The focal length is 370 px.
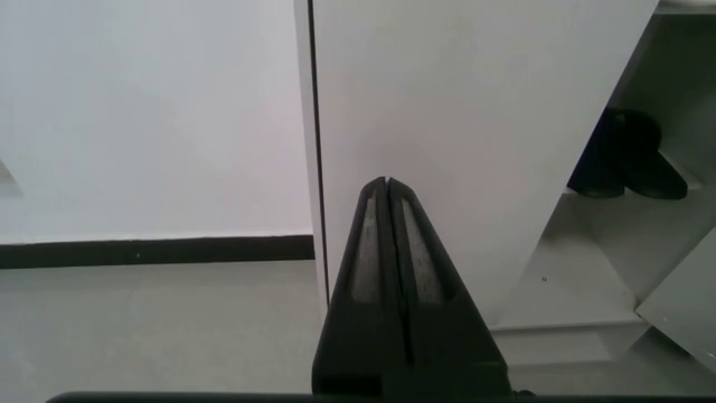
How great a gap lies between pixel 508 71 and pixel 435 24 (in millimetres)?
65

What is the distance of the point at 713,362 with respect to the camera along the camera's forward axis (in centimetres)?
44.1

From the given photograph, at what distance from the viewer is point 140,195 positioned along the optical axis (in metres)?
0.615

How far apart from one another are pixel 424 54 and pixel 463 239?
19.4 centimetres

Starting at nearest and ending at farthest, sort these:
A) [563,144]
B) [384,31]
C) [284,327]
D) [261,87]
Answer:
[384,31] < [563,144] < [261,87] < [284,327]

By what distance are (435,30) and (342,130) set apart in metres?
0.090

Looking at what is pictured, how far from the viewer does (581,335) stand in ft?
1.970

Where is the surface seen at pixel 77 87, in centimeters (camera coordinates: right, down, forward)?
(-38.0, -16.2, 49.4)

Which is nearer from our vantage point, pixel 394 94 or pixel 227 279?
pixel 394 94

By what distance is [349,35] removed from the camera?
223mm

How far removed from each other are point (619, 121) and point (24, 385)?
3.112 feet

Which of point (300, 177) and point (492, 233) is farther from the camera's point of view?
point (300, 177)

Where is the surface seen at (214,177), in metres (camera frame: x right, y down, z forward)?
(-0.234, -0.048, 0.600)

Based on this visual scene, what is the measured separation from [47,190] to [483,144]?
0.687m

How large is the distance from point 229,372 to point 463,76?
55.1 centimetres

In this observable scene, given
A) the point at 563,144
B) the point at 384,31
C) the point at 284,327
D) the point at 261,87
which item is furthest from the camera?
the point at 284,327

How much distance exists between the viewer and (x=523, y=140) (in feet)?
0.958

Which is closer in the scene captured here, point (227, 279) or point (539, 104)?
point (539, 104)

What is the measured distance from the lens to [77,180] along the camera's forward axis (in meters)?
0.589

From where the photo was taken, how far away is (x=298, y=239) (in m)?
0.693

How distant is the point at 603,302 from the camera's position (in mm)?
527

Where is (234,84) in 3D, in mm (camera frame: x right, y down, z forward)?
(-168, -168, 501)

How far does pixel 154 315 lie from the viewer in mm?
641
